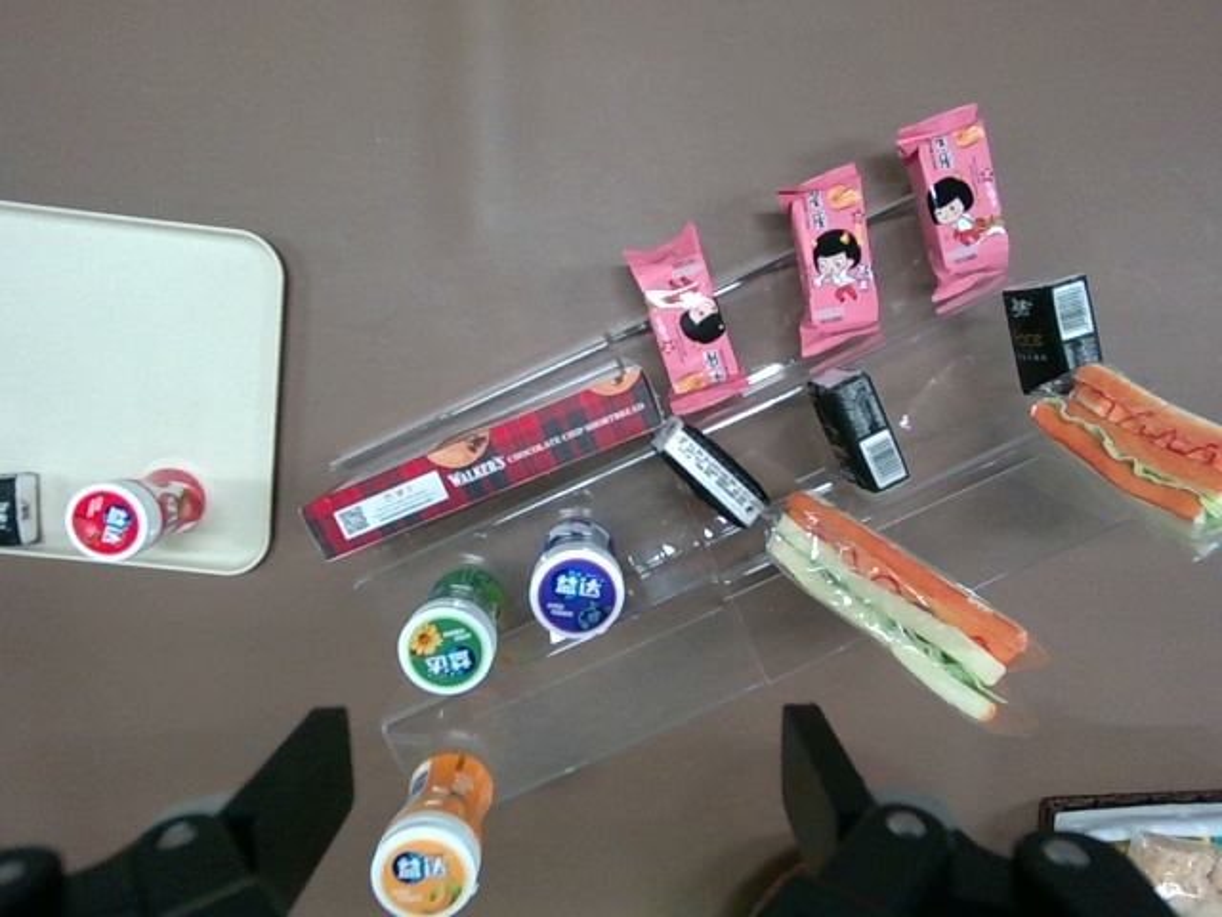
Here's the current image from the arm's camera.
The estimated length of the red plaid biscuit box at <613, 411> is 23.7 cm.
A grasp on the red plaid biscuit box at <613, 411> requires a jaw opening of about 4.1 cm.
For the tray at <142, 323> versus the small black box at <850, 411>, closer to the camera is the small black box.
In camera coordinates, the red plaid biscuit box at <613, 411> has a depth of 46.6 cm.
